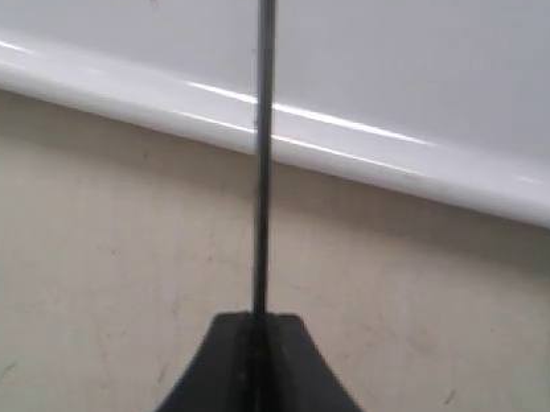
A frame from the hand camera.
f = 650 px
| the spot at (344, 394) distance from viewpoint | 3.5 in |
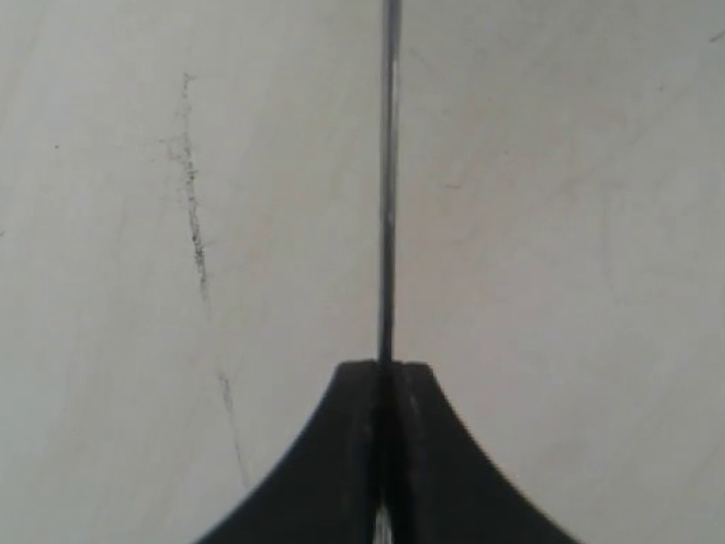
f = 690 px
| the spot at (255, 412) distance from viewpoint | 8.5 in |
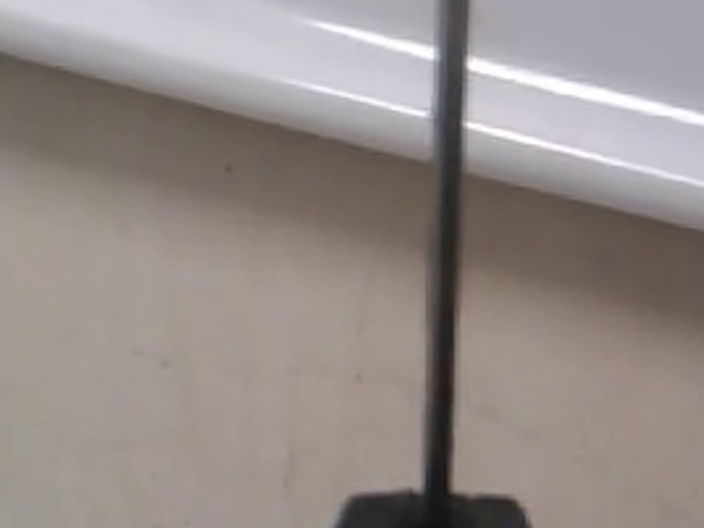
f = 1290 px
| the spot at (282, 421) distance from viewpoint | 7.6 in |
